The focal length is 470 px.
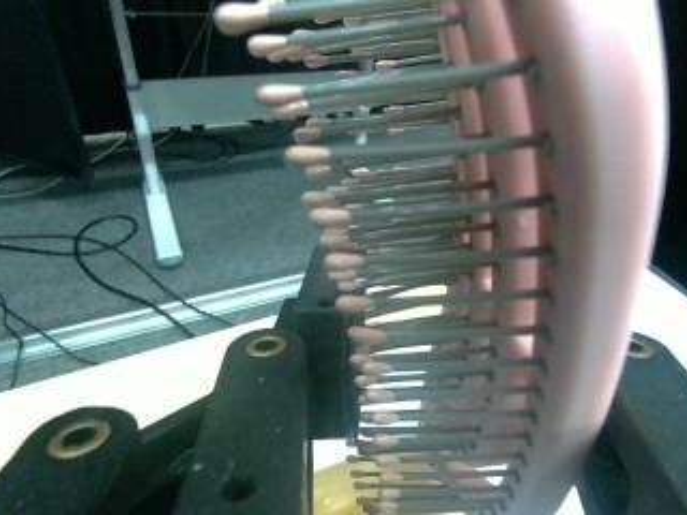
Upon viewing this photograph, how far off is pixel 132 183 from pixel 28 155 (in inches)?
11.77

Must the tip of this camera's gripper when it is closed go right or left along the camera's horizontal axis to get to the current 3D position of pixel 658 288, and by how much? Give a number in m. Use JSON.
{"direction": "right", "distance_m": 0.325}

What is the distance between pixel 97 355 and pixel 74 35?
3.012ft

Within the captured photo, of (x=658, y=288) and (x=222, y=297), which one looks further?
(x=222, y=297)

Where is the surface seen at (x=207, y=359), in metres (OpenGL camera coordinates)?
(-0.114, -0.086, -0.402)

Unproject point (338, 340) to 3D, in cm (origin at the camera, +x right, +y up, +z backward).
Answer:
(-0.1, -1.4, -8.1)

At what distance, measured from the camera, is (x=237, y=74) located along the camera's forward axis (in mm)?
1567

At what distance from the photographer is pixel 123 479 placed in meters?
0.06

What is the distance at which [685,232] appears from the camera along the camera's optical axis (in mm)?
783

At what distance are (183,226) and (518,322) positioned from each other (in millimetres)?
1527

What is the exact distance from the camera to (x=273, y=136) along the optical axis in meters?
2.01

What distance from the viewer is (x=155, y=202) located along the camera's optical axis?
4.970 feet

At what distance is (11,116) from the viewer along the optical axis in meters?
1.36

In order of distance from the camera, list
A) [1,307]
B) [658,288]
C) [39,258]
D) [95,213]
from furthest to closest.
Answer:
[95,213], [39,258], [1,307], [658,288]

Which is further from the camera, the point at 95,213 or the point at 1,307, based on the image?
the point at 95,213

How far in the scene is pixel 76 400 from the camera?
36.5 centimetres

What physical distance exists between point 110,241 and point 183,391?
1.19 m

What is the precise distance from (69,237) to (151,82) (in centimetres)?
51.2

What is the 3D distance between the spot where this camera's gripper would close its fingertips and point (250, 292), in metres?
1.23

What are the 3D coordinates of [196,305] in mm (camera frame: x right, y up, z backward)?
(-383, -127, -1248)

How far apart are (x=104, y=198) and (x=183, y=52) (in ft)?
1.77

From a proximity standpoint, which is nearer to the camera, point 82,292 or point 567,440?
point 567,440

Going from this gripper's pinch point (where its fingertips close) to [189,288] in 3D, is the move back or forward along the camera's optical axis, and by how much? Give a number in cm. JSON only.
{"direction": "forward", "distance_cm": 118.3}

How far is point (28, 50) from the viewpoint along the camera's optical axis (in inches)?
48.25

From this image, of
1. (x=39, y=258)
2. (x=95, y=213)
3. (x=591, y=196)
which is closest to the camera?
(x=591, y=196)

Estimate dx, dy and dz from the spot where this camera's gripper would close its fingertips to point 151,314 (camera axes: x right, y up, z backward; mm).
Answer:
(-505, -139, -1107)

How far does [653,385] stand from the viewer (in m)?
0.06
